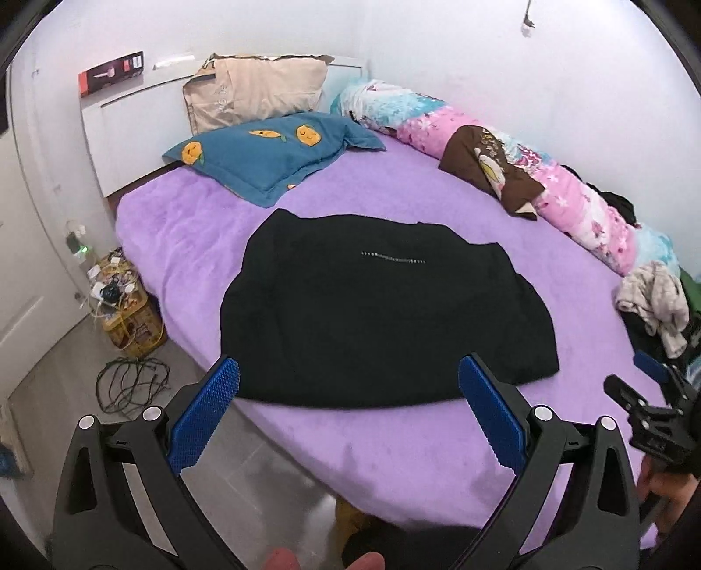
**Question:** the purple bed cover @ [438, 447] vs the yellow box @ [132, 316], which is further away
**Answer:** The yellow box

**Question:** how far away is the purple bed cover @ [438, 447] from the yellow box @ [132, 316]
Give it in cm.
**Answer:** 84.6 centimetres

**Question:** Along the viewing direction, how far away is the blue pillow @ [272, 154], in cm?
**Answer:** 67.0 centimetres

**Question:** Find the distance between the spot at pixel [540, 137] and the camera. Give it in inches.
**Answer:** 36.5 inches

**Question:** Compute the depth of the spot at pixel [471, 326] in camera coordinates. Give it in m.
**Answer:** 0.383 metres

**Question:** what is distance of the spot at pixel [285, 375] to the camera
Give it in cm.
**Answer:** 32.9 centimetres

